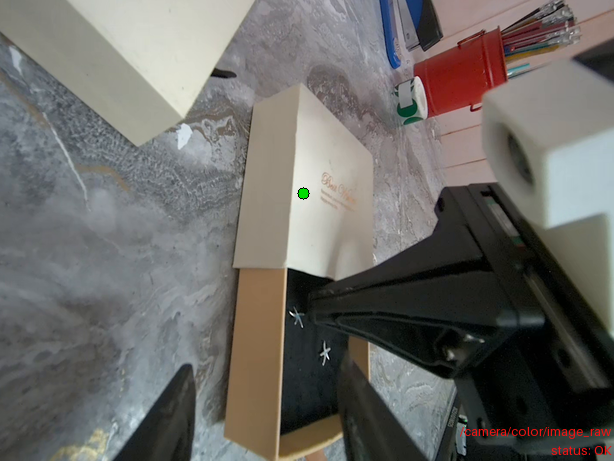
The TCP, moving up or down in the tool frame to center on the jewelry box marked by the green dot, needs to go 0.030 metres up.
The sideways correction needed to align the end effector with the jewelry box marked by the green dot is 0.018 metres to the right.
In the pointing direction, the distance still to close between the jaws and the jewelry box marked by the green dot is 0.066 metres.
